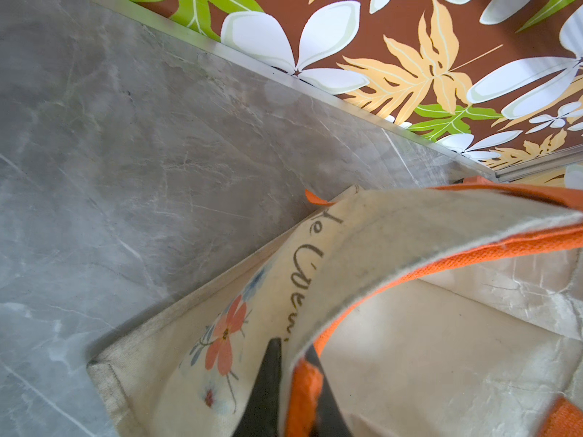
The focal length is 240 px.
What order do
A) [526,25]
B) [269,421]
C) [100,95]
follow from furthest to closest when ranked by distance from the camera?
[526,25], [100,95], [269,421]

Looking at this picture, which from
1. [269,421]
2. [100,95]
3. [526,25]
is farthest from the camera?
[526,25]

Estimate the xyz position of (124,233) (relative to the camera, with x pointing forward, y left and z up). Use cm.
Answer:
(20.5, 14.2, -1.2)

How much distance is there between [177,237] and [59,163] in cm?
10.3

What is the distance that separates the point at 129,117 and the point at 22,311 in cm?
16.2

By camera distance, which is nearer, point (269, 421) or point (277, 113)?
point (269, 421)

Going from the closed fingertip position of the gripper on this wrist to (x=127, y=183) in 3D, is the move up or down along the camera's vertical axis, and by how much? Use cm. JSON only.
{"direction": "up", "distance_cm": 7.9}

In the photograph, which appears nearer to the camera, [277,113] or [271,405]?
[271,405]

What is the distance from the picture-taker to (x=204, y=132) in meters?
0.259

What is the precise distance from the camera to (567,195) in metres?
0.098

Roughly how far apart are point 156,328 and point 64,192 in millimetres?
125

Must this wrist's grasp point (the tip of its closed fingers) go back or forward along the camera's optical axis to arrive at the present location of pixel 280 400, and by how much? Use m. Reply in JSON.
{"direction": "back", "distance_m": 0.026}

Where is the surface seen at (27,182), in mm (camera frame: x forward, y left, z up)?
(179, 196, 25)

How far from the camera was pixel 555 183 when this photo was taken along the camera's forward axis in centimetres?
66.4

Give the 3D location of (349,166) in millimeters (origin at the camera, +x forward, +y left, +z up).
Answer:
(372, -88, 74)

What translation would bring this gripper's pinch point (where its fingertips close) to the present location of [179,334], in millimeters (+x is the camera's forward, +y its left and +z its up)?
(118, 97, -45)

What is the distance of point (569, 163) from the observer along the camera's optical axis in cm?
63.3

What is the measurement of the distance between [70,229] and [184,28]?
242 millimetres

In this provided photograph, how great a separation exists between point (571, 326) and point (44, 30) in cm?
51.0

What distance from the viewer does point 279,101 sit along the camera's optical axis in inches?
12.67

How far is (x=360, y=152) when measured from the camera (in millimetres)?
393

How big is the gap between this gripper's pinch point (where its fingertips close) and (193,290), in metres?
0.159

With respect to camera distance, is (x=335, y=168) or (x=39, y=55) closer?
(x=39, y=55)

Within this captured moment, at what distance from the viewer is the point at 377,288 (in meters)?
0.079

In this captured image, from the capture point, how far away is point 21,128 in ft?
0.598

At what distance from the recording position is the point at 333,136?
366 millimetres

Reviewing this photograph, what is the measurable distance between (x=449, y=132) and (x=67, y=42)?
2.074ft
